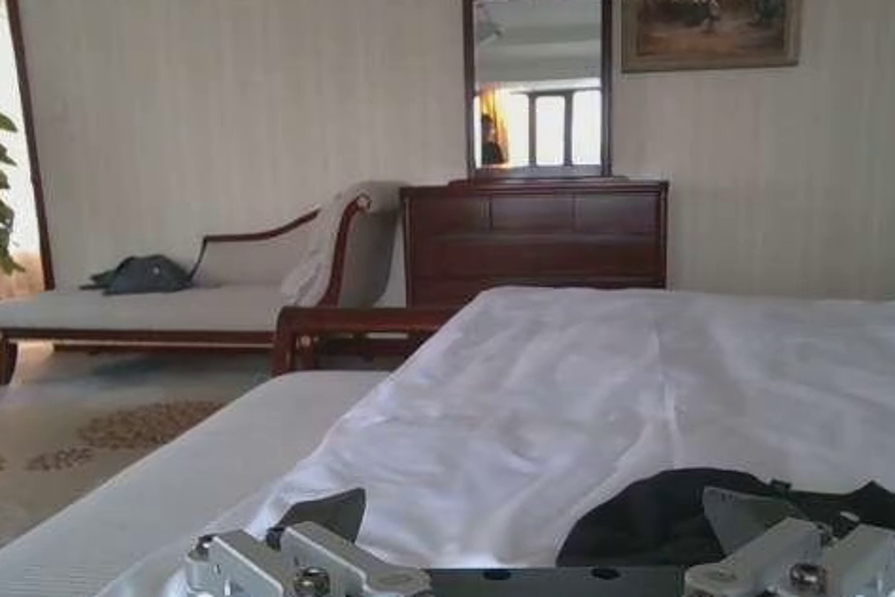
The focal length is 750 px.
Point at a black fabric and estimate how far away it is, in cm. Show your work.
Pixel: (150, 274)
Edge pixels: (91, 277), (187, 272)
Apparent size = √((187 − 91)² + (277 − 272)²) = 96 px
Actual size ≈ 50.4 cm
Depth = focal length × actual size ÷ apparent size = 750 × 50.4 ÷ 96 = 393.8 cm
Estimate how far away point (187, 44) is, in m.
3.668
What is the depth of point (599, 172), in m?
3.494
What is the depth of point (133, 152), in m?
3.812
